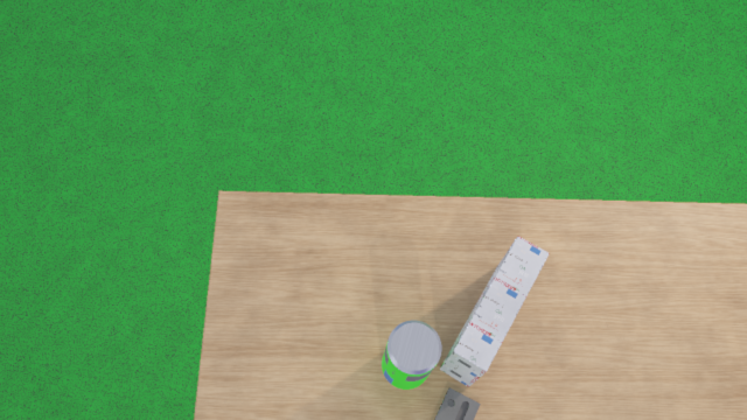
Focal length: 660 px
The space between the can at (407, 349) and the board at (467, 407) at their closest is 0.032 metres.
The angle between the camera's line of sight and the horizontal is 66°.
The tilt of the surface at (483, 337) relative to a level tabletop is 0°.
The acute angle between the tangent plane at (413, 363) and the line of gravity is 89°.
